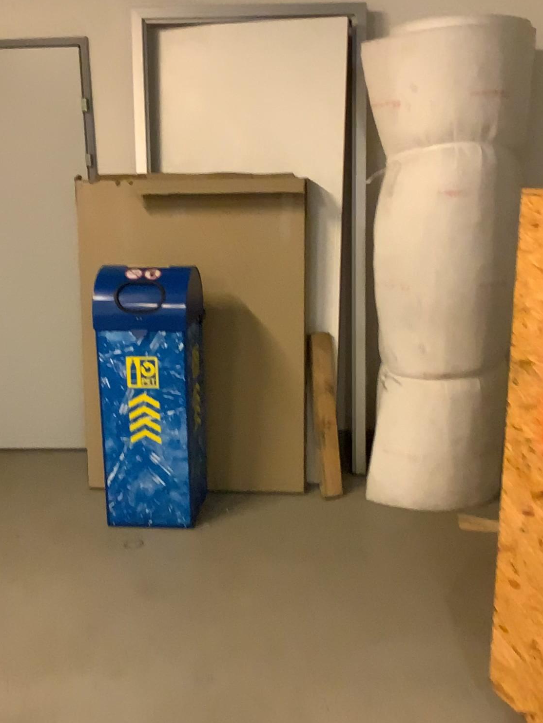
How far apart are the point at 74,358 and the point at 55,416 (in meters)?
0.34

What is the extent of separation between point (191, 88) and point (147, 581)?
7.14 ft

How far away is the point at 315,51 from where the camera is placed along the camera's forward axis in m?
3.40

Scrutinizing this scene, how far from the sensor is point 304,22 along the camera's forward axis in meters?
3.42

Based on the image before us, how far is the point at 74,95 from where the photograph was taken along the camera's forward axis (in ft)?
12.0

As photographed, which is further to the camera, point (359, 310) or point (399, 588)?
point (359, 310)

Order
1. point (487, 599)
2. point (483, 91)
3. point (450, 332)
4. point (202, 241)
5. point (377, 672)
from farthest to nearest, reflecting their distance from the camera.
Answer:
1. point (202, 241)
2. point (450, 332)
3. point (483, 91)
4. point (487, 599)
5. point (377, 672)

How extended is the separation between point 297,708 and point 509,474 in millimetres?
893

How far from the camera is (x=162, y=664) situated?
238 centimetres

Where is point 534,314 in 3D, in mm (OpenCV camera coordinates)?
(609, -109, 1808)

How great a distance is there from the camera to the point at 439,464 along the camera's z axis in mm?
3354

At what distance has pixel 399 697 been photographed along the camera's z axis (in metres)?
2.22

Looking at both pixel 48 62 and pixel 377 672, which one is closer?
pixel 377 672

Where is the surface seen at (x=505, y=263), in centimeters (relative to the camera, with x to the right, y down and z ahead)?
(98, -41, 326)

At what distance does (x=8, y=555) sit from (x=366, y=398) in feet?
5.37

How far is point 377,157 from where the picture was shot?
332cm

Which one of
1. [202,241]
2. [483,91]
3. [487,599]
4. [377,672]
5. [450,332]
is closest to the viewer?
[377,672]

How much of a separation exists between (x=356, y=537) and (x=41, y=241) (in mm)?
2089

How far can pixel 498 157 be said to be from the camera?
3.10 metres

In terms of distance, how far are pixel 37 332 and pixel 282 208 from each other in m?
1.48

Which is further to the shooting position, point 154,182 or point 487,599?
point 154,182

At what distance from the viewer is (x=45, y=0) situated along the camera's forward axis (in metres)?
3.57

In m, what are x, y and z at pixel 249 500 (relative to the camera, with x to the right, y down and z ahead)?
(-0.10, 0.63, 3.51)
